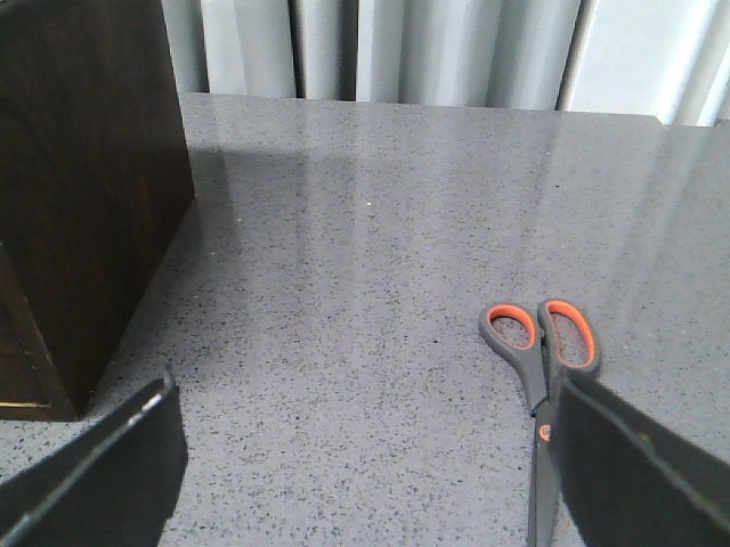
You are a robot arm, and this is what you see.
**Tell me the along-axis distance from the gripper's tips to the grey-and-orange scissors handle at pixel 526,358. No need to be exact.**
8in

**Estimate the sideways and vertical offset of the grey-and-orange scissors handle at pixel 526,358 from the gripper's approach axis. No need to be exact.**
right 4in, then down 4in

